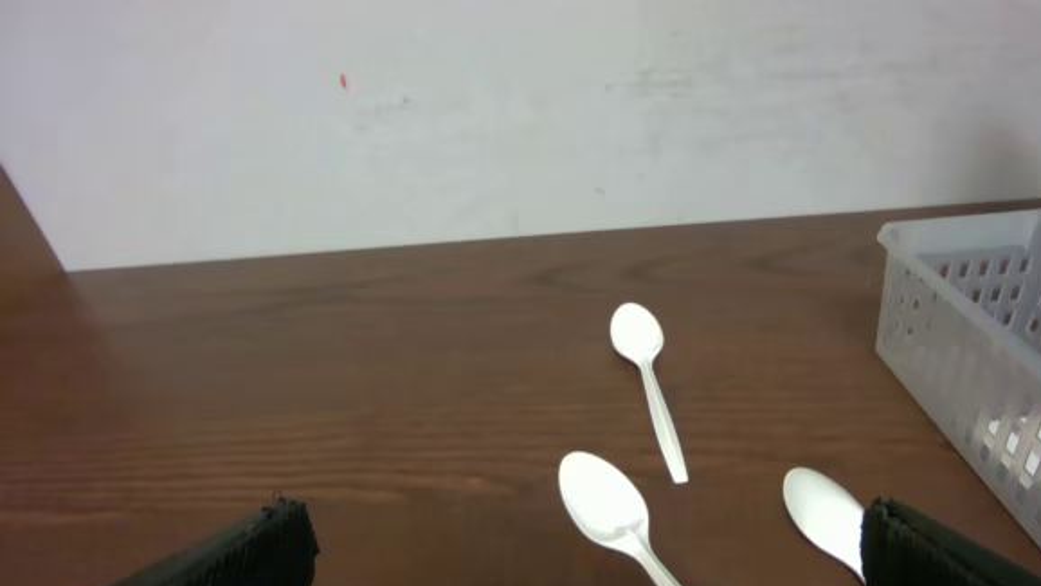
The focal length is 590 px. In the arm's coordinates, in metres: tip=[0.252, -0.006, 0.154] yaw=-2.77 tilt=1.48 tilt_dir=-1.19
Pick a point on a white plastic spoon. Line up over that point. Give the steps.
White plastic spoon: pixel (825, 512)
Spot straight below the gripper: below the picture
Offset right in the picture ≈ 0.114 m
Offset up in the picture ≈ 0.135 m
Picture right, in the arm's axes = (cos(yaw), sin(yaw)) = (cos(-2.77), sin(-2.77)) = (-0.932, -0.363)
Picture up, in the arm's axes = (-sin(yaw), cos(yaw)) = (0.363, -0.932)
Move = offset right * picture right + offset up * picture up = 0.114 * (-0.932, -0.363) + 0.135 * (0.363, -0.932) = (-0.057, -0.167) m
Target = tip + move = (0.252, -0.006) + (-0.057, -0.167) = (0.195, -0.173) m
Length of the move = sqrt((-0.057)^2 + (-0.167)^2) = 0.176 m
Lined up before the move (within 0.02 m)? 0.176 >= 0.02, so no
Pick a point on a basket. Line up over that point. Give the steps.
Basket: pixel (1005, 280)
Spot straight below the gripper: below the picture
Offset right in the picture ≈ 0.276 m
Offset up in the picture ≈ 0.280 m
Picture right, in the arm's axes = (cos(yaw), sin(yaw)) = (cos(-2.77), sin(-2.77)) = (-0.932, -0.363)
Picture up, in the arm's axes = (-sin(yaw), cos(yaw)) = (0.363, -0.932)
Move = offset right * picture right + offset up * picture up = 0.276 * (-0.932, -0.363) + 0.280 * (0.363, -0.932) = (-0.156, -0.361) m
Target = tip + move = (0.252, -0.006) + (-0.156, -0.361) = (0.096, -0.367) m
Length of the move = sqrt((-0.156)^2 + (-0.361)^2) = 0.393 m
Lined up before the move (within 0.02 m)? 0.393 >= 0.02, so no
